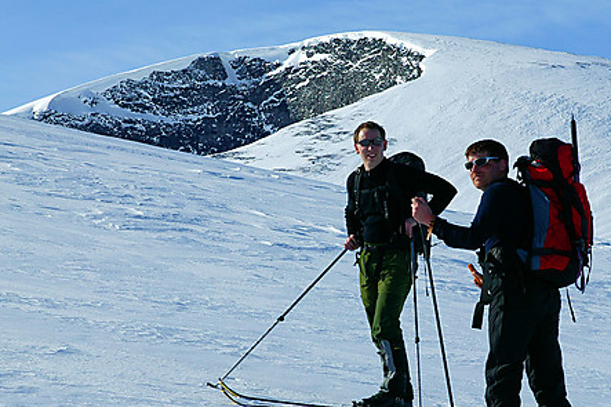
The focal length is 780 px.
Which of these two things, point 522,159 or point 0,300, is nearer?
point 522,159

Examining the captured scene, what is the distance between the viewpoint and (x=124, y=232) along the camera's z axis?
484 inches

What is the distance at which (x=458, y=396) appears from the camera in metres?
6.35

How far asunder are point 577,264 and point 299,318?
5.31 m

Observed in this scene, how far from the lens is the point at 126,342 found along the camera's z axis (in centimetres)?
662

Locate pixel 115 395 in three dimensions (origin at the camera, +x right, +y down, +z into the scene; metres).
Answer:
(-1.23, 1.25, 5.08)

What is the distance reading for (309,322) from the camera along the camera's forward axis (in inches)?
353

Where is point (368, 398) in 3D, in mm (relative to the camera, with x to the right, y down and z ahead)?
(480, 1474, 5800)

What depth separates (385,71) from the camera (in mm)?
76438

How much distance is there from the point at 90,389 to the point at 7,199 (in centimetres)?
859

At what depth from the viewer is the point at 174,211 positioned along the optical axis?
14.6 m

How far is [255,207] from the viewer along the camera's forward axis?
16.4 m

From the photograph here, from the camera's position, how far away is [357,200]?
5.92m

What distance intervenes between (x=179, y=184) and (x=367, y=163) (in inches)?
481

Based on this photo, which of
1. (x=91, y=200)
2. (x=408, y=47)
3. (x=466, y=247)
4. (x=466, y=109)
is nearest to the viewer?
(x=466, y=247)

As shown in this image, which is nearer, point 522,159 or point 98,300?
point 522,159

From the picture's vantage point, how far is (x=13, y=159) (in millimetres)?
16722

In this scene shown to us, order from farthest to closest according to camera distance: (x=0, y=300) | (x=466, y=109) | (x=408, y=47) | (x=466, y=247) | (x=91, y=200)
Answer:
(x=408, y=47)
(x=466, y=109)
(x=91, y=200)
(x=0, y=300)
(x=466, y=247)

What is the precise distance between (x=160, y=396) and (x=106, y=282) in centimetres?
405

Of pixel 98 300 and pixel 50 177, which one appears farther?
pixel 50 177

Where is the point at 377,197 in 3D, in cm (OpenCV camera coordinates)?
(53, -4, 576)

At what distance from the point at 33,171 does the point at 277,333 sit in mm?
9360

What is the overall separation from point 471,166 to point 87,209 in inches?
405
